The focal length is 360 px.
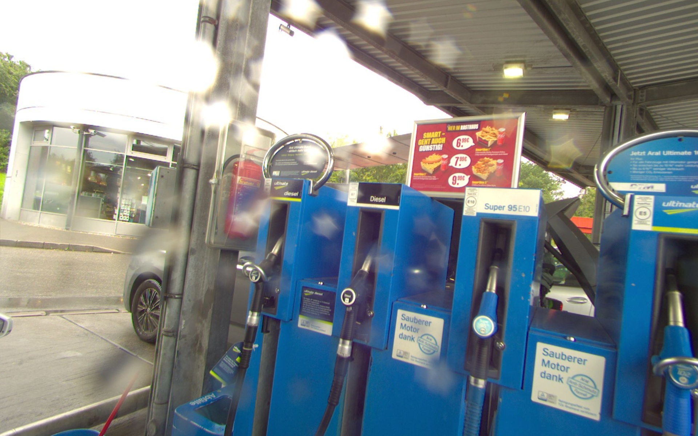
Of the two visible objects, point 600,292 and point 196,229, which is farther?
point 196,229

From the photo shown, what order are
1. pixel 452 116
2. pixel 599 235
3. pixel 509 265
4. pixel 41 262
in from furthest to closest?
pixel 41 262
pixel 509 265
pixel 599 235
pixel 452 116

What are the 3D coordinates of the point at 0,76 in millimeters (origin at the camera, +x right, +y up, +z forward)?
(-30857, 12833, 31640)

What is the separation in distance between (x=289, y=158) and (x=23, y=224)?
15888 mm

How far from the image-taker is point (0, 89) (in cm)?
3121

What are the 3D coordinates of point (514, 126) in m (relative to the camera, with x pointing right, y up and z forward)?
(0.52, 0.31, 1.14)

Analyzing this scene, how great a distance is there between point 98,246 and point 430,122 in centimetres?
1109

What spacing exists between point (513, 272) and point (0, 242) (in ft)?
37.1

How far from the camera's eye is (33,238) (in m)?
9.28

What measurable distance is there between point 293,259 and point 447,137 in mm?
1853

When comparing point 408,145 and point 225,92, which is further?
point 225,92

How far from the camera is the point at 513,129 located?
116cm

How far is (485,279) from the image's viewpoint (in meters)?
2.27

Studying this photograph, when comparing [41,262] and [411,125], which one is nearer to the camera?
[411,125]

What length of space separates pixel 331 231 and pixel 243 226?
54cm

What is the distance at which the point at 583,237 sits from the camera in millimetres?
1993

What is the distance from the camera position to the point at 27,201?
554 inches

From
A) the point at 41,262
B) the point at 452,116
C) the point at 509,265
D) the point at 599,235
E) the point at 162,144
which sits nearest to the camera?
the point at 452,116

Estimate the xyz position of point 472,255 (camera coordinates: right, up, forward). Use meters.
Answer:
(0.65, -0.14, 1.92)

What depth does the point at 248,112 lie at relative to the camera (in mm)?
1955

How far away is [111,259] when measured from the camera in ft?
29.2

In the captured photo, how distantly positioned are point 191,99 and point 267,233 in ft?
3.07

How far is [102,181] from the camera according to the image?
694 inches
